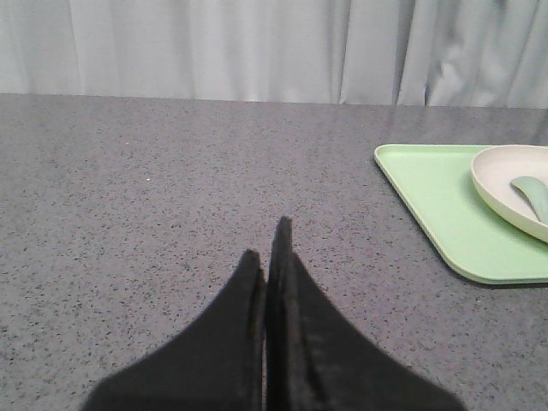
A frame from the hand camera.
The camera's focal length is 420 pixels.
Input: What's the straight distance from the table at (129, 197) over to the surface at (227, 54) (meters)? Format: JSON
Output: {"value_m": 0.351}
Input: the depth at the table at (129, 197) (meters)? Format: JSON
Output: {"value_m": 0.454}
Input: what depth is the surface at (420, 156) at
(in meters) Format: JSON
Output: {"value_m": 0.584}
Input: Give me the range from the camera to the surface at (256, 63). (in meters) Format: JSON
Output: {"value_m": 0.718}
Input: please estimate depth for the surface at (419, 177)
(in meters) Format: JSON
Output: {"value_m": 0.532}
Input: Is the surface at (130, 163) in excess of 1 m from the lens? Format: JSON
Output: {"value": false}
Input: Estimate depth: the surface at (65, 259). (in meters) Format: JSON
Output: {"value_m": 0.365}
